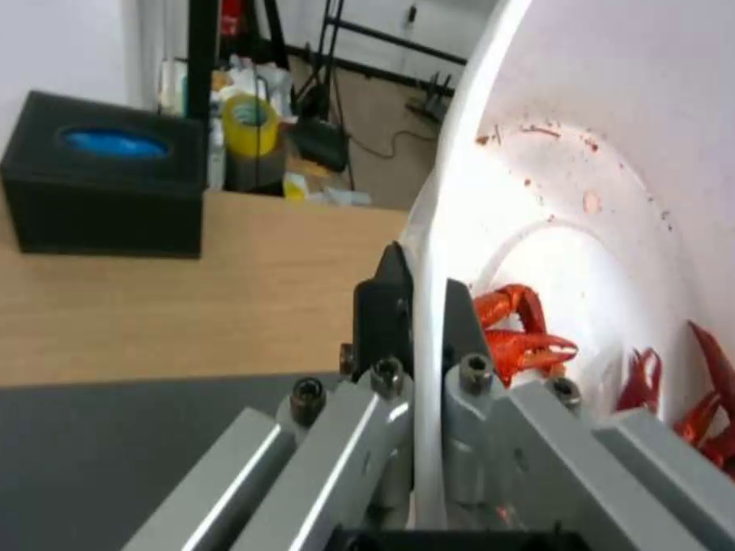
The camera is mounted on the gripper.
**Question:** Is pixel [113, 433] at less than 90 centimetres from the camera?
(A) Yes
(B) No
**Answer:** A

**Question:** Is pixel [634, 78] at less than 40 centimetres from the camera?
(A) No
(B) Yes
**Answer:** B

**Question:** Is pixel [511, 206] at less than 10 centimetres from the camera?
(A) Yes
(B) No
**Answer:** B

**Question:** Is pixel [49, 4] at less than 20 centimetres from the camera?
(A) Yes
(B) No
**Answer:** B

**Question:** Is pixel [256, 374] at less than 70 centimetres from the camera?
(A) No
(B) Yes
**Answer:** B

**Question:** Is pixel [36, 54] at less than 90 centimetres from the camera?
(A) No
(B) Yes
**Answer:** B

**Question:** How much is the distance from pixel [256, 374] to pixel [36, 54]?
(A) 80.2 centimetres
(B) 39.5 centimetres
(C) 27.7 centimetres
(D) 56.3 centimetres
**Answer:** B

